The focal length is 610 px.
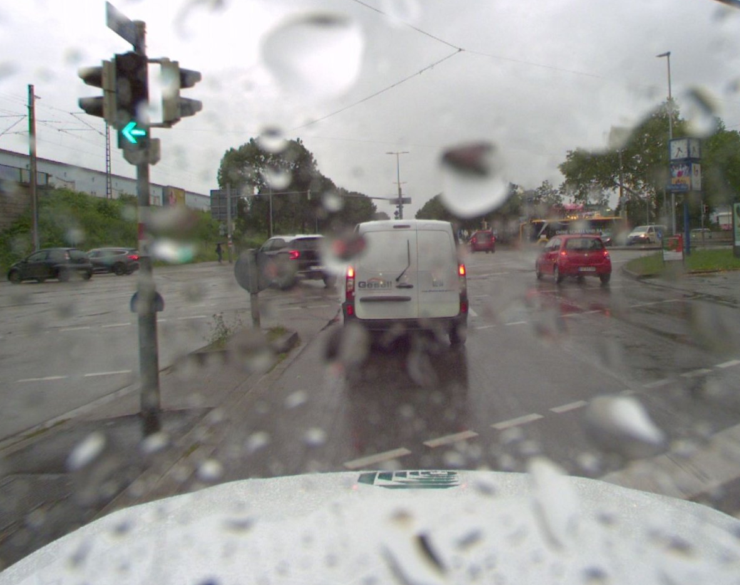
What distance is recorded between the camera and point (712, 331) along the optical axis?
29.4 feet

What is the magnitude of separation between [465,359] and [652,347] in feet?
8.18

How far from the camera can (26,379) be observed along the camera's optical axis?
746 cm

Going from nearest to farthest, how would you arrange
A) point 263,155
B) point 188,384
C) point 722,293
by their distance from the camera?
point 188,384, point 722,293, point 263,155

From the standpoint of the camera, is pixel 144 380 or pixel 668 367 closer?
pixel 144 380

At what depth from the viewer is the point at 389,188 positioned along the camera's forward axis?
7.91 m

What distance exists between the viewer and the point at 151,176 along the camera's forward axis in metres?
5.58

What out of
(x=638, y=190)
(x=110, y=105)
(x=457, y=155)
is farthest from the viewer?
(x=638, y=190)

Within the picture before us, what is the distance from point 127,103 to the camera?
5.25m

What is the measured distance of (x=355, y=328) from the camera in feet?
26.1

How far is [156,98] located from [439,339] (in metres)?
4.51

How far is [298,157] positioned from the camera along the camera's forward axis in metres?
64.7

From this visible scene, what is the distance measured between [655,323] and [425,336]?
14.3 feet

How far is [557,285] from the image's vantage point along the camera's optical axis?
17587mm

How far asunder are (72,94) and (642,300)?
38.1 ft

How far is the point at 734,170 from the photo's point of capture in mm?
73253

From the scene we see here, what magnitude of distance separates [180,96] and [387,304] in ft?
12.0

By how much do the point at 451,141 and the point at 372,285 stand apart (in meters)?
2.12

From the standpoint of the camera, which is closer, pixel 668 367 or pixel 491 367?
pixel 668 367

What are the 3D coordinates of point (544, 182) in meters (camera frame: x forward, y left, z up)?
(73.78, -21.90, 13.53)

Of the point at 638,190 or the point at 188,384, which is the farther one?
the point at 638,190

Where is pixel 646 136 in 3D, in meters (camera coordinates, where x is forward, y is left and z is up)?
(71.75, -34.09, 18.92)

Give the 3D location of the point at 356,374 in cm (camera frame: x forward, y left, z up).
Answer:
(790, 16, -102)
